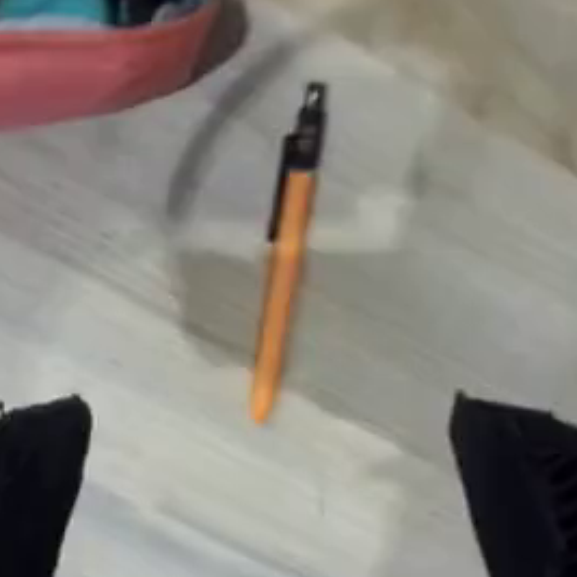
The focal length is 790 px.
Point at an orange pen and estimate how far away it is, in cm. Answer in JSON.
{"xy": [284, 260], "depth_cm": 32.2}
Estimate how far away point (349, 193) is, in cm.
31.8
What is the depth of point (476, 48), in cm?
29.4
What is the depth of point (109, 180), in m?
0.326
